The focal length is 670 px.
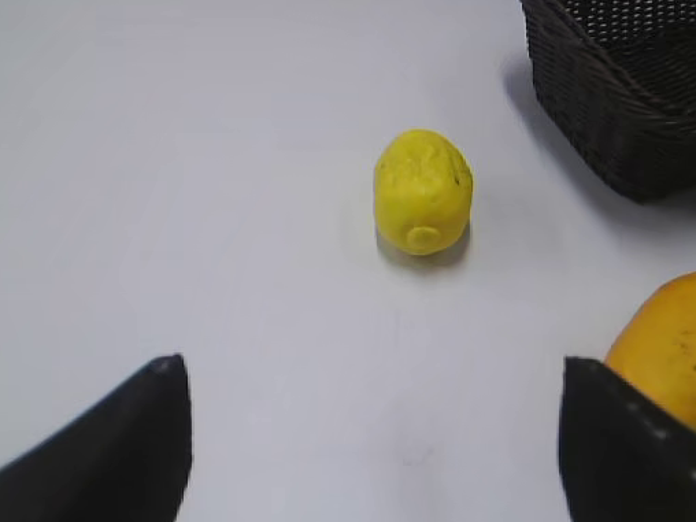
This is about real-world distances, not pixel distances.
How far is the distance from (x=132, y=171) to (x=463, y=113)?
24.0 cm

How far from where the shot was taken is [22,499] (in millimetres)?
77

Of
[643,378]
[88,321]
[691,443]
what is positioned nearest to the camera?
[691,443]

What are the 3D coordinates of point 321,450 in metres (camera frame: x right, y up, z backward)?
(-0.014, -0.096, -0.350)

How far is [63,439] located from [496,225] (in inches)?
14.41

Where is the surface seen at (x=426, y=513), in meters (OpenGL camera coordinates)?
(0.038, -0.120, -0.331)

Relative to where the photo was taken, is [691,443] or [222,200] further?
[222,200]

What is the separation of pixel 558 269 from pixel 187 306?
8.80 inches

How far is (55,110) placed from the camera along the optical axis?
50.4cm

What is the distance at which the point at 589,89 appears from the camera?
40.7 centimetres

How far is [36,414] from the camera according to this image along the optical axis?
368mm

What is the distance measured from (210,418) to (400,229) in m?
0.146

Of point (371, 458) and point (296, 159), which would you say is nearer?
point (371, 458)

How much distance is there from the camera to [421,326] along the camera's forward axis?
38.8cm

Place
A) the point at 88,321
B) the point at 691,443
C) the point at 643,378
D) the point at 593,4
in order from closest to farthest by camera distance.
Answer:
the point at 691,443 → the point at 643,378 → the point at 88,321 → the point at 593,4

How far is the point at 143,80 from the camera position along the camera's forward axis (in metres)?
0.522

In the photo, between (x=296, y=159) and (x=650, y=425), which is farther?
(x=296, y=159)

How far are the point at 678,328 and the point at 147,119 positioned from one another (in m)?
0.376

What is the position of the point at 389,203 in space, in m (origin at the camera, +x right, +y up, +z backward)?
(0.024, 0.033, -0.386)

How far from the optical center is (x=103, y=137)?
19.13 inches

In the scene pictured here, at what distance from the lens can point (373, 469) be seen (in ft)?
1.129

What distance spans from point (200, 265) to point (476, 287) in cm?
16.9

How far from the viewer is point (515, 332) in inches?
15.13
